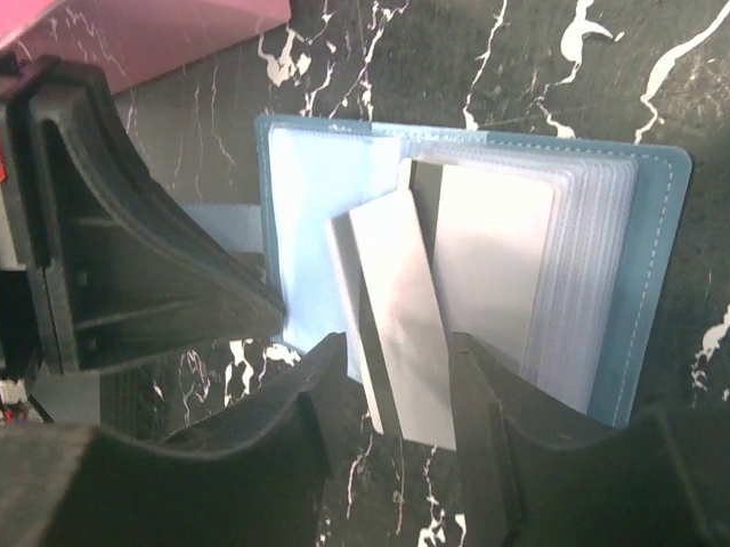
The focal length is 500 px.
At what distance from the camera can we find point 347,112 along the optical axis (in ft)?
0.620

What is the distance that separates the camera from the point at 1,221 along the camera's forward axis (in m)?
0.146

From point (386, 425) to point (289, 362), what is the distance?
7.0 cm

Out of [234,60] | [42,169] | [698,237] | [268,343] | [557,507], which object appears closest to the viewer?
[557,507]

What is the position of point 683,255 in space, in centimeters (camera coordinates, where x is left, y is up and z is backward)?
(-8.7, 0.5, -12.8)

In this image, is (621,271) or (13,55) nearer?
(621,271)

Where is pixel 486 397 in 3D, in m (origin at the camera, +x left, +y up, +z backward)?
(-0.022, -0.023, -0.090)

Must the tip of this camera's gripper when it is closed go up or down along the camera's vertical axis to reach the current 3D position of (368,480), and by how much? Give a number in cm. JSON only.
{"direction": "down", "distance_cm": 7.4}

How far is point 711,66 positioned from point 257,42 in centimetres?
16.8

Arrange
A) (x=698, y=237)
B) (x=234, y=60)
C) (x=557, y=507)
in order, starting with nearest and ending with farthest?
1. (x=557, y=507)
2. (x=698, y=237)
3. (x=234, y=60)

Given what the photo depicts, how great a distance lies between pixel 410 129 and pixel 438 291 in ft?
0.189

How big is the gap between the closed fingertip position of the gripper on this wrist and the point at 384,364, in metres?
0.032

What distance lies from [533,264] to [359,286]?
66 mm

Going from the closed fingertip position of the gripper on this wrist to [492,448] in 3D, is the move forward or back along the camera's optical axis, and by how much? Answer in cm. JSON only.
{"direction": "back", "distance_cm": 6.6}

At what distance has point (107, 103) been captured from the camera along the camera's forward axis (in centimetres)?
17.7

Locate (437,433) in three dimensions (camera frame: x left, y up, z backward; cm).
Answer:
(-2.6, -5.7, -17.3)

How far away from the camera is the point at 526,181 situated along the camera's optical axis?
0.130 meters

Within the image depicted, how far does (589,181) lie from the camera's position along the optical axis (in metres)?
0.124

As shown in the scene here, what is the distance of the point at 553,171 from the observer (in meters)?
0.126

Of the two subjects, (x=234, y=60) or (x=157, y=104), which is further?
(x=157, y=104)

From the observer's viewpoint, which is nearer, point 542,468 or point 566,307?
point 542,468

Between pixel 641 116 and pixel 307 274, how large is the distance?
13.3 centimetres

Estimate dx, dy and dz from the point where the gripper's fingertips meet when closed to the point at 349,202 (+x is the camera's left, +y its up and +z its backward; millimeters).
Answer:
(15, 46, -32)

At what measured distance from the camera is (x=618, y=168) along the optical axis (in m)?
0.123

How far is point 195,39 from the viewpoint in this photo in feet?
0.730

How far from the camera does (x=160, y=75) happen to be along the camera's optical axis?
255 millimetres

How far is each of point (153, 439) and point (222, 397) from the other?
103mm
